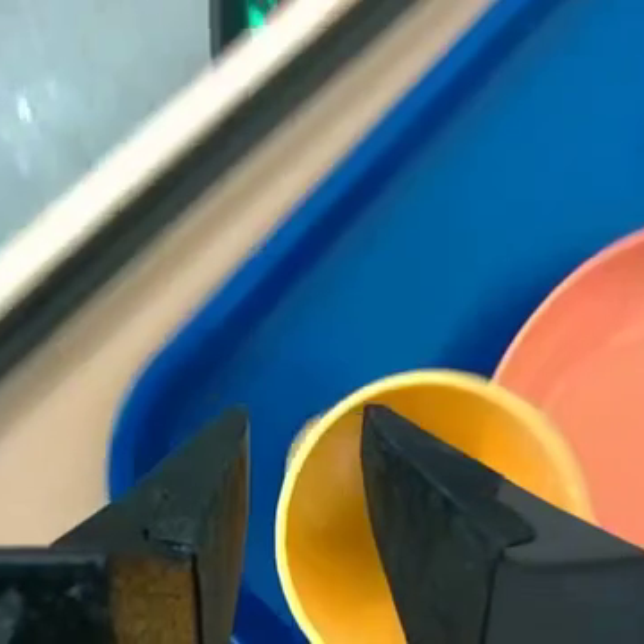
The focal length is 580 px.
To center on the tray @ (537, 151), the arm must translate right.
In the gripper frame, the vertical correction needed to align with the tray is 38 mm up.
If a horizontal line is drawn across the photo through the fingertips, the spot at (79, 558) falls below it.
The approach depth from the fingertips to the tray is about 238 mm.
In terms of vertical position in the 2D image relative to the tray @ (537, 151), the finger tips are further down.
